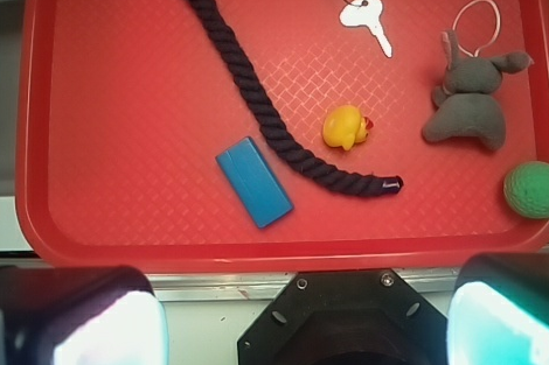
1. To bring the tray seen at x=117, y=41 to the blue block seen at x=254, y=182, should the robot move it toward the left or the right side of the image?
Right
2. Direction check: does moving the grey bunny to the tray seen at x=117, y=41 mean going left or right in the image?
Left
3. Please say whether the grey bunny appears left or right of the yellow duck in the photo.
Right
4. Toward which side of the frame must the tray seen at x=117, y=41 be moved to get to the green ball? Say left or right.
Right
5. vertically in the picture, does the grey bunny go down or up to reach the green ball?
Down
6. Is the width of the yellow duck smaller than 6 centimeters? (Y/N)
Y
